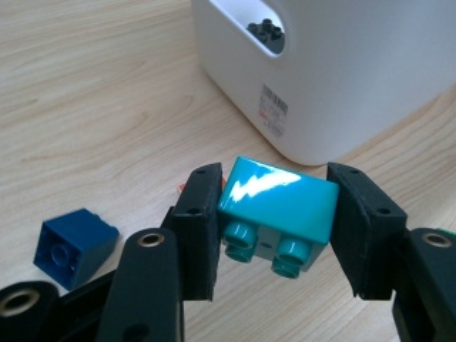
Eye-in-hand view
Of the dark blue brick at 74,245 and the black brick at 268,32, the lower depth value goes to the dark blue brick.
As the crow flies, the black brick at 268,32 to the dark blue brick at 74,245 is 242 millimeters.
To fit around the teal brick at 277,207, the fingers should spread 27 millimeters.
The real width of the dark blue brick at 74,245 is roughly 41 millimeters.
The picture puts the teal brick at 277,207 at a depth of 75 millimeters.
